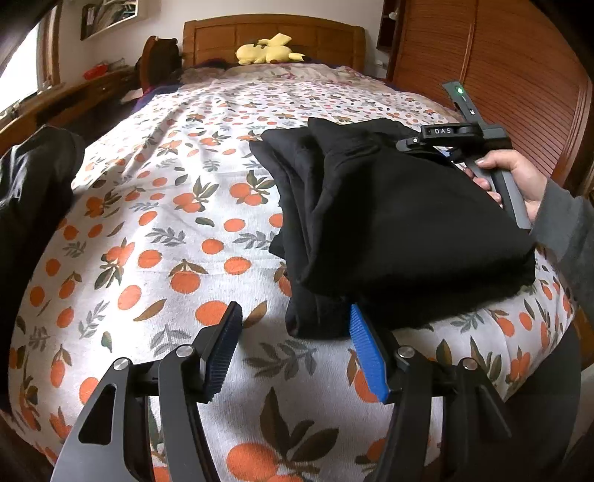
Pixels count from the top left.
Operator: Figure out the depth difference between the spot at pixel <467, 135> and the closer spot at pixel <237, 378>
(A) 83 mm
(B) 130 mm
Robot: (A) 83 mm
Operator: Of the spot at pixel <303, 119> and the spot at pixel <394, 217>, is the latter farther from the camera?
(A) Yes
(B) No
Robot: (B) No
Operator: Find out if the spot at pixel <327, 261> is farther than 50 mm from the camera
(A) Yes
(B) No
Robot: (A) Yes
Operator: Can you tell how far the spot at pixel <352, 283> is from the camera?
(A) 66 mm
(B) 111 mm
Robot: (B) 111 mm
Operator: please estimate depth for the spot at pixel <427, 312>
(A) 62 mm
(B) 127 mm
Robot: (B) 127 mm
Operator: In the actual world, the spot at pixel <303, 119> is how far from the spot at pixel <427, 312>?
(A) 216 mm
(B) 447 mm
Robot: (B) 447 mm
Operator: How far from the spot at pixel <352, 283> is the spot at pixel <237, 378>?
(A) 42 mm
(B) 23 mm
(C) 74 mm
(D) 133 mm
Robot: (C) 74 mm
Operator: In the actual world, the spot at pixel <394, 217> is how far from the spot at pixel <327, 261>?
(A) 49 mm
(B) 99 mm
(C) 201 mm
Robot: (A) 49 mm
